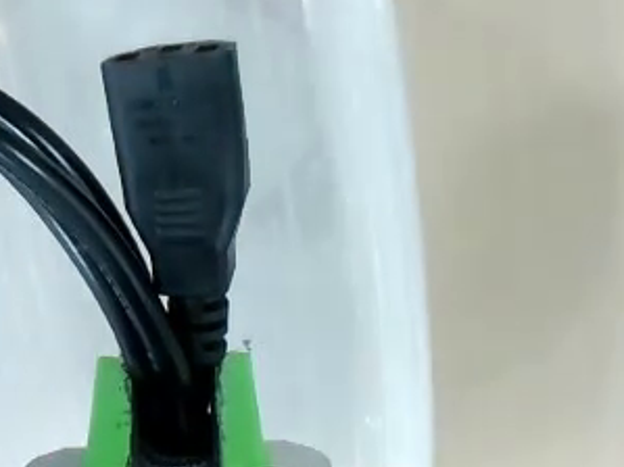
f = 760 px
Q: So how much further back is the point at (541,194) than the point at (224,274), then?
A: 17.2 centimetres.
Q: Say the depth of the bin at (351,101).
A: 29.5 centimetres.
Q: Determine whether the point at (458,78) is positioned at a distance of less than 60 centimetres from the camera. (yes/no)
A: Yes.
Q: is the point at (585,370) more distant from the lens than the point at (600,28)
(yes/no)
A: Yes.
Q: how far away is the point at (497,255) from the camera in this shot
A: 31.3 centimetres.
Q: Give the depth of the point at (305,205) relative to the camera.
A: 31.0 centimetres.
Q: If I drew a straight line from the bin at (351,101) to the point at (541,194), how long would it be?
A: 8.7 centimetres.
